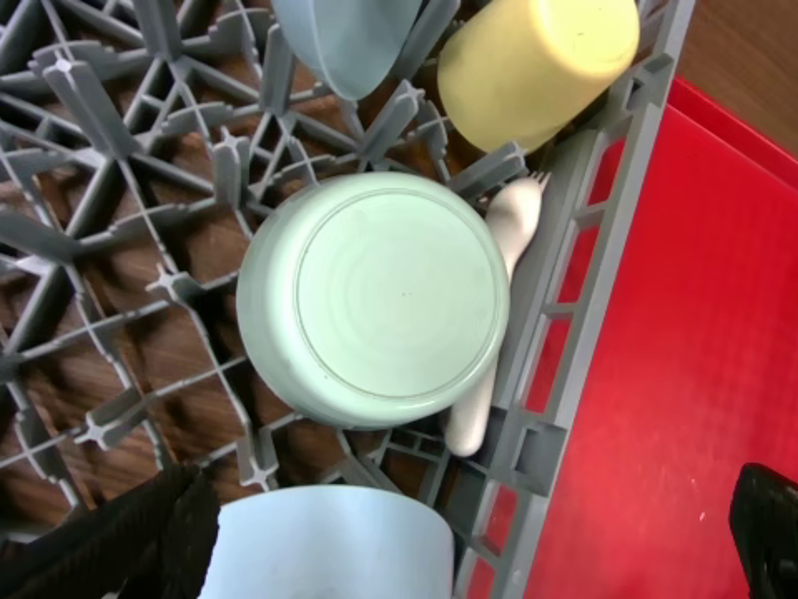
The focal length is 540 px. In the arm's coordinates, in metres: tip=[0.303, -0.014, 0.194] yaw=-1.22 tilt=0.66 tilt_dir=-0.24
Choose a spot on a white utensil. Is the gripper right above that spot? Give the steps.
White utensil: at (512, 215)
Going straight down, the gripper lands at: (348, 414)
Offset right in the picture ~ 0.096 m
Offset up in the picture ~ 0.097 m
Picture right, in the arm's axes = (cos(yaw), sin(yaw)) = (cos(-1.22), sin(-1.22)) = (0.344, -0.939)
Picture up, in the arm's axes = (-sin(yaw), cos(yaw)) = (0.939, 0.344)
Move = offset right * picture right + offset up * picture up = 0.096 * (0.344, -0.939) + 0.097 * (0.939, 0.344) = (0.124, -0.057) m
Target = tip + move = (0.303, -0.014) + (0.124, -0.057) = (0.427, -0.071) m
Length of the move = sqrt(0.124**2 + (-0.057)**2) = 0.136 m
Lined up (within 0.02 m)? 0.136 >= 0.02, so no
